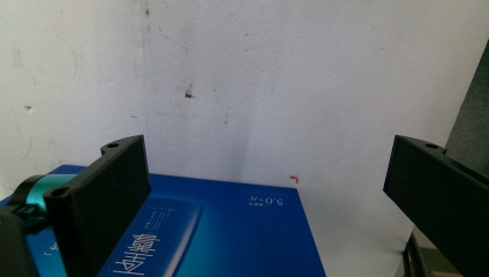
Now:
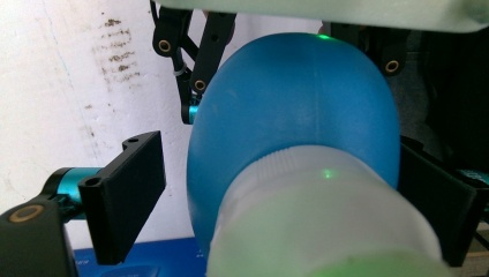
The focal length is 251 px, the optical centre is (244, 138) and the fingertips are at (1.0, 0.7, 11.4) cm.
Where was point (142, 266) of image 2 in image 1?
[180, 200]
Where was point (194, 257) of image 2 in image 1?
[246, 205]
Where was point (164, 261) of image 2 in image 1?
[207, 200]
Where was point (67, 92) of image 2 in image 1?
out of view
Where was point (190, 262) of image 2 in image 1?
[241, 209]
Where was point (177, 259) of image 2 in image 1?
[224, 201]
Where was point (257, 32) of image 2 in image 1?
out of view
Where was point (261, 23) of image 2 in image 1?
out of view
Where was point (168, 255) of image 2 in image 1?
[213, 195]
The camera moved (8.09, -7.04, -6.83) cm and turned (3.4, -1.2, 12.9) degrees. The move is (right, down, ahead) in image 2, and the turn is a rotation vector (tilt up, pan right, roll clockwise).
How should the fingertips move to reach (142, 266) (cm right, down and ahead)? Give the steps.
Same point in image 1: (180, 200)
Lens distortion: small
Corrected for the turn = (180, 200) rotated by (-3.4, 1.2, -12.9) degrees = (202, 228)
Parallax in x = 202 - 142 = 60 px
Pixels from centre = 202 - 244 = -42 px
Depth = (focal length × move right - pixels from centre × move ahead) / parallax = (251 × 8.09 - (-42) × (-6.83)) / 60 = (2030.59 - 286.86) / 60 = 1743.73 / 60 = 29.1 cm
Right of the camera ≈ -11.9 cm
Down from the camera ≈ 15.0 cm
From the fingertips = (right, down, depth) - fingertips = (-11.9, 15.0, 29.1) - (1.0, 0.7, 11.4) = (-12.9, 14.3, 17.7) cm
Between the fingers? no
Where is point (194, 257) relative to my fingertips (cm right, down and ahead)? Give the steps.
Same point in image 1: (246, 205)
Lens distortion: small
Corrected for the turn = (246, 205) rotated by (-3.4, 1.2, -12.9) degrees = (268, 218)
Parallax in x = 268 - 194 = 74 px
Pixels from centre = 268 - 244 = 24 px
Depth = (focal length × move right - pixels from centre × move ahead) / parallax = (251 × 8.09 - 24 × (-6.83)) / 74 = (2030.59 - (-163.92)) / 74 = 2194.51 / 74 = 29.7 cm
Right of the camera ≈ -6.0 cm
Down from the camera ≈ 14.2 cm
From the fingertips = (right, down, depth) - fingertips = (-6.0, 14.2, 29.7) - (1.0, 0.7, 11.4) = (-7.0, 13.5, 18.3) cm
Between the fingers? no
